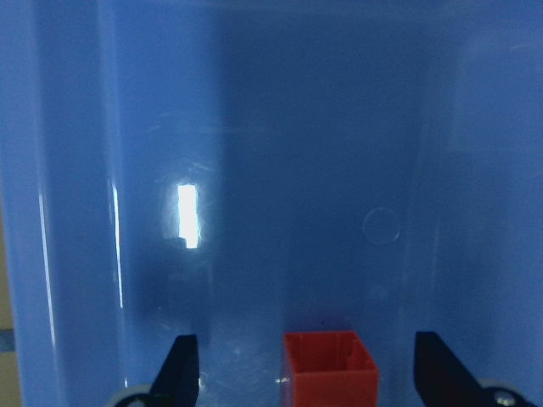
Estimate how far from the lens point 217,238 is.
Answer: 15.9 centimeters
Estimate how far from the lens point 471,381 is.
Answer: 11.3 centimeters
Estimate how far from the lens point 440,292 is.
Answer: 17.3 centimeters
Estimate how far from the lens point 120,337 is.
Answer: 15.9 centimeters
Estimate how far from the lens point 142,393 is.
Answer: 11.3 centimeters
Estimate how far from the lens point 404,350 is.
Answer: 17.6 centimeters
